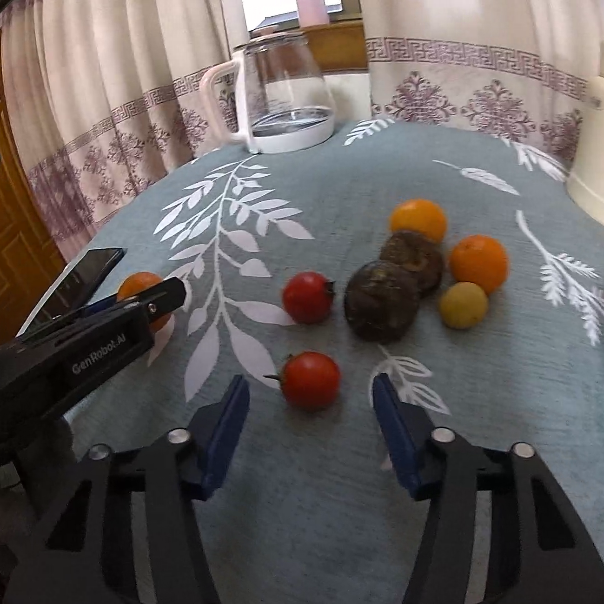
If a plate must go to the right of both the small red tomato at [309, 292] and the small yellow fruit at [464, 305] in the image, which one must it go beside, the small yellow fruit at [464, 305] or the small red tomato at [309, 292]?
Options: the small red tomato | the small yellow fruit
the small yellow fruit
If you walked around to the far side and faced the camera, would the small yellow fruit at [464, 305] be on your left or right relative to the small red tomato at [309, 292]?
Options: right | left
left
